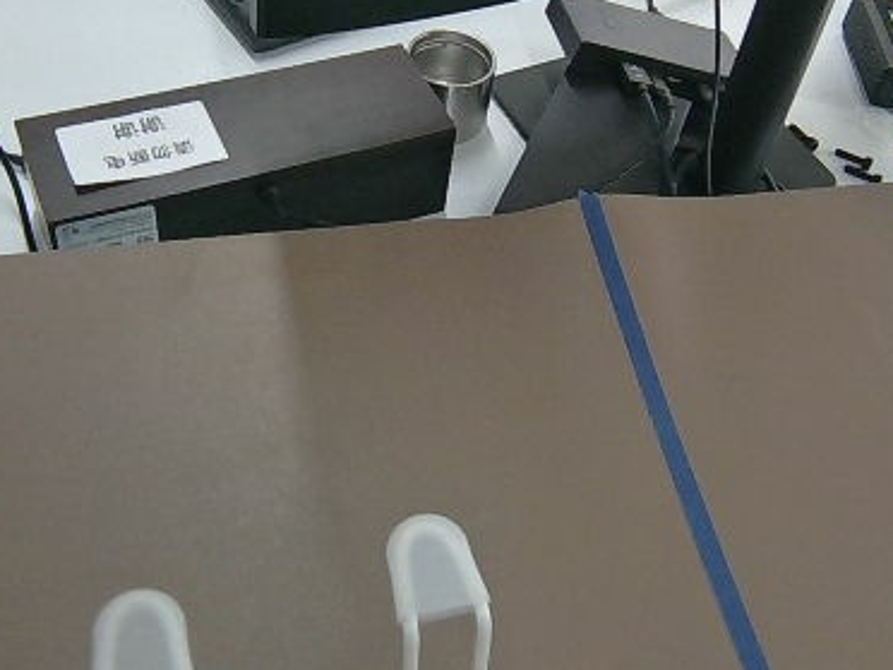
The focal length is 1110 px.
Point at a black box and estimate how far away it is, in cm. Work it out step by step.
Location: (334, 140)
Edges: (38, 203), (450, 122)
Apparent span = √((450 - 38)² + (203 - 122)²) = 420 px
Real span ≈ 22.4 cm
Distance = focal length × real span / apparent span = 1110 × 22.4 / 420 = 59.2 cm
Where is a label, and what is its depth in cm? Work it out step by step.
Location: (159, 140)
Edges: (66, 161), (214, 129)
Apparent span = √((214 - 66)² + (161 - 129)²) = 151 px
Real span ≈ 7.8 cm
Distance = focal length × real span / apparent span = 1110 × 7.8 / 151 = 57.3 cm
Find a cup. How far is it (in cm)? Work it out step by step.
Location: (457, 66)
Edges: (439, 32), (485, 116)
Apparent span = √((485 - 439)² + (116 - 32)²) = 96 px
Real span ≈ 6.2 cm
Distance = focal length × real span / apparent span = 1110 × 6.2 / 96 = 71.7 cm
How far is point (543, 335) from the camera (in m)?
0.50
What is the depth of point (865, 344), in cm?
51.6
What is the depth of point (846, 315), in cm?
52.6
